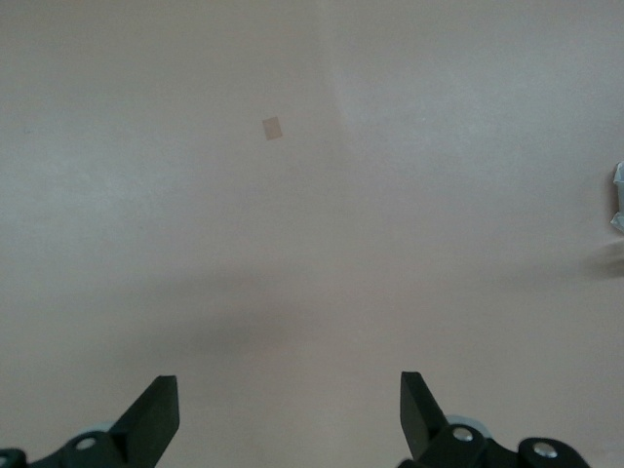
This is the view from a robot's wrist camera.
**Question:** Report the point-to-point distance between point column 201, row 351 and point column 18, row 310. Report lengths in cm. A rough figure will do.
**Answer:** 30 cm

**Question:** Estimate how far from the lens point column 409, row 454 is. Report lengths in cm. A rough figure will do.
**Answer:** 60 cm

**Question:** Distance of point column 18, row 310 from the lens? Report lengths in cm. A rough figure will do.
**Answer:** 59 cm

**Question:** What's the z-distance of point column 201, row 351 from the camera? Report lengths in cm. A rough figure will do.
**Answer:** 59 cm

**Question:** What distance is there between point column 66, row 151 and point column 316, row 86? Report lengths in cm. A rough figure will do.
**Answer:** 38 cm

